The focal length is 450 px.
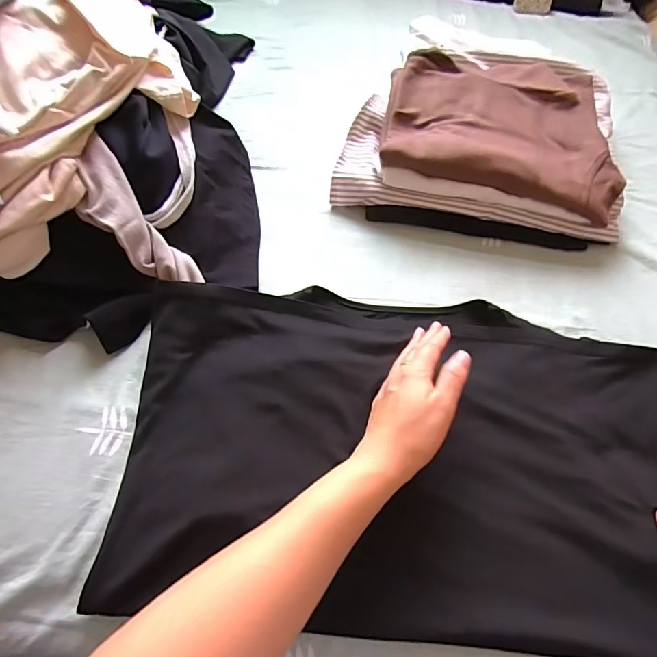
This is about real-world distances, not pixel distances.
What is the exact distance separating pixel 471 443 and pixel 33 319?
0.435 metres

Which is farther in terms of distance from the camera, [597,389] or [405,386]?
[597,389]

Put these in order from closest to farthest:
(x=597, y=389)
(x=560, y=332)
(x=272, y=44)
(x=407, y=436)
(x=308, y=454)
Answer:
(x=407, y=436) < (x=308, y=454) < (x=597, y=389) < (x=560, y=332) < (x=272, y=44)

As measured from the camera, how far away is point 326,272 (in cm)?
50.9

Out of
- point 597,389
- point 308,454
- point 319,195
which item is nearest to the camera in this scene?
point 308,454

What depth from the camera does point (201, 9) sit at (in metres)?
0.794

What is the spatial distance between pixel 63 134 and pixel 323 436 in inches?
15.13

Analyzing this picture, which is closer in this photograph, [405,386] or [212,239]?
[405,386]

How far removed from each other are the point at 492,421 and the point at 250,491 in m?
0.226

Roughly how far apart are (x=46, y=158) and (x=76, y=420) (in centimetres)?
24.8

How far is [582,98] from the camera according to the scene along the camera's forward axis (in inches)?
23.50

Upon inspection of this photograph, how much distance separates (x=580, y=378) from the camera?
0.435 metres

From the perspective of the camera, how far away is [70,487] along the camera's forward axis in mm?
374

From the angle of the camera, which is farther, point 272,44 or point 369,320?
point 272,44

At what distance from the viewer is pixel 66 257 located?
0.448 m

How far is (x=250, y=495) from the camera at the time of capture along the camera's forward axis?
14.68 inches

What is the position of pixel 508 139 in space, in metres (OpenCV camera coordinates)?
(0.223, -0.235, 0.557)

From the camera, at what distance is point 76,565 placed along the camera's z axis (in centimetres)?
35.2

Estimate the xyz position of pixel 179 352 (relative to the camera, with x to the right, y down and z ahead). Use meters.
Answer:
(-0.141, 0.023, 0.424)

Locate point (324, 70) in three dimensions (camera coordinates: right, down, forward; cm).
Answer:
(-0.7, -43.4, 75.3)

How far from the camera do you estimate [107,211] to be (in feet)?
1.447

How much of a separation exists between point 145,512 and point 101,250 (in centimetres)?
25.4

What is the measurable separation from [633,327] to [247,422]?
0.430m
